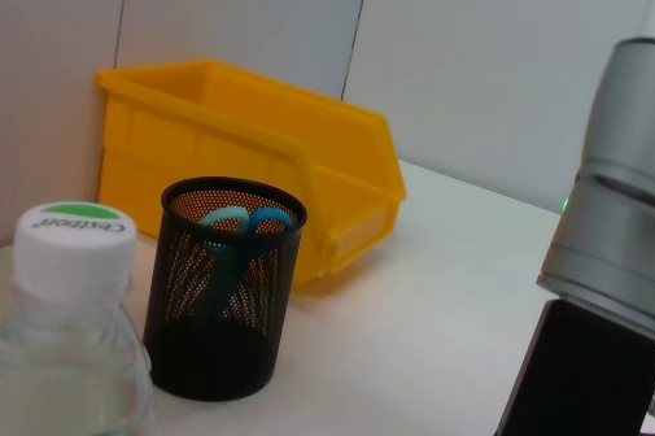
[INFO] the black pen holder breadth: 3.0 in
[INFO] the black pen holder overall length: 5.1 in
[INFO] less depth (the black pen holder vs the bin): The black pen holder
